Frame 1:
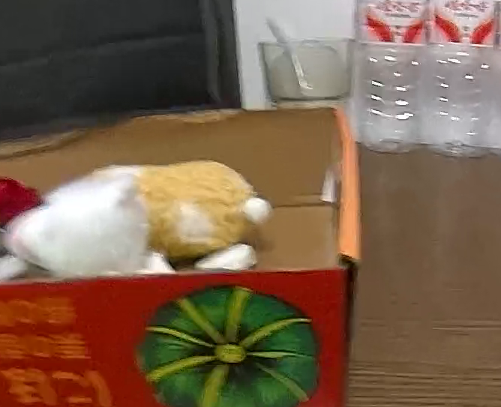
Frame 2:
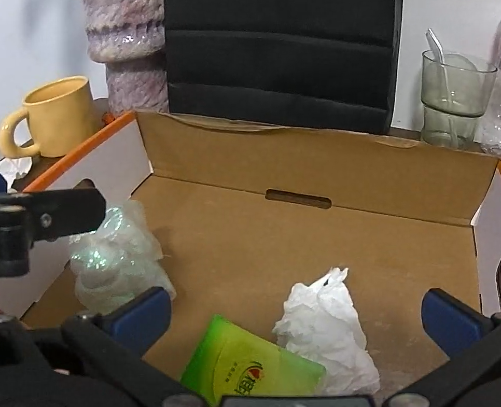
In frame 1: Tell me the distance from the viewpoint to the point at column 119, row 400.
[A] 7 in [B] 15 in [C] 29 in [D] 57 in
A
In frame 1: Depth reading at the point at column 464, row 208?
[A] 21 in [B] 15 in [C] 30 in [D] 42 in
B
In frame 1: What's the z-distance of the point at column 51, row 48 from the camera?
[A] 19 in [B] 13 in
A
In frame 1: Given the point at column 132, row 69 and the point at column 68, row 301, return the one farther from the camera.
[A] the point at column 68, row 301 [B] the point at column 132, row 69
B
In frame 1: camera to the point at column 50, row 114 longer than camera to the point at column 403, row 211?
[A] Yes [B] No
A
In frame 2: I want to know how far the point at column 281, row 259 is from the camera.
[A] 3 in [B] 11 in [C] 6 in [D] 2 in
B
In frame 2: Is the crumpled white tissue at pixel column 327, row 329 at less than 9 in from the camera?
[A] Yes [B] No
A
